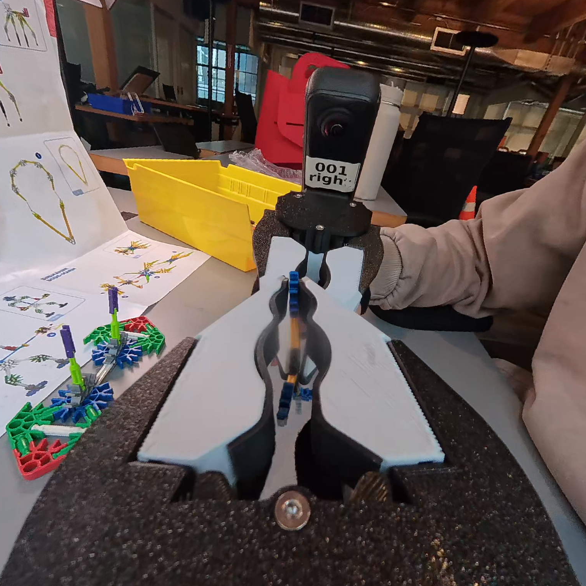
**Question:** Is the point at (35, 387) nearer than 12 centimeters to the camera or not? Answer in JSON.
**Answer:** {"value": false}

